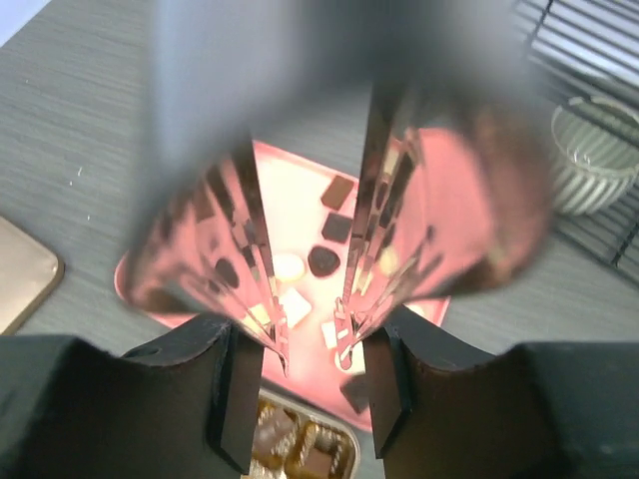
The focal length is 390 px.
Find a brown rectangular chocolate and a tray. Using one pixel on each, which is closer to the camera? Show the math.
Brown rectangular chocolate: at (333, 199), depth: about 41.4 cm
Tray: at (316, 379), depth: about 34.4 cm
Depths: 34.4 < 41.4
Closer to the camera: tray
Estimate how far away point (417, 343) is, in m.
0.08
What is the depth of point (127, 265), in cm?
39.8
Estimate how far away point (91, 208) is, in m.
0.43
